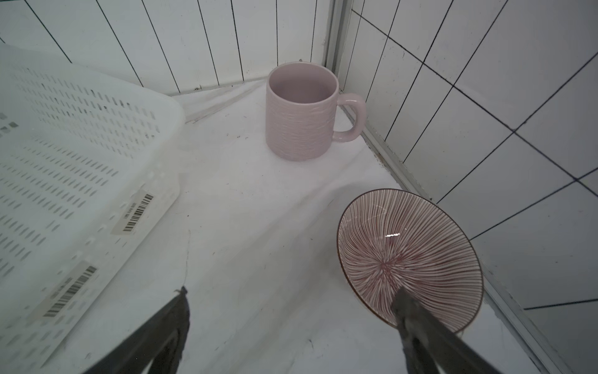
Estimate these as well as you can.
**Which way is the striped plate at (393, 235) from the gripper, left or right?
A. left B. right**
B.

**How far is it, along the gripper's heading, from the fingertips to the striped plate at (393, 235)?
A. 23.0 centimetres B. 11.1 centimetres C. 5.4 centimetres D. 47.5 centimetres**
B.

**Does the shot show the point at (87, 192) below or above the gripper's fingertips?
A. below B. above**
B.

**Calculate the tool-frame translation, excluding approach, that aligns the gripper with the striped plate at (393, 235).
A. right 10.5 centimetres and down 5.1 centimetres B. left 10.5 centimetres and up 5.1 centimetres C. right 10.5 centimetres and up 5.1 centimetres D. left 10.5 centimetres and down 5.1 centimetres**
A.

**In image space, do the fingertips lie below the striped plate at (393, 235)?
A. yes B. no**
A.

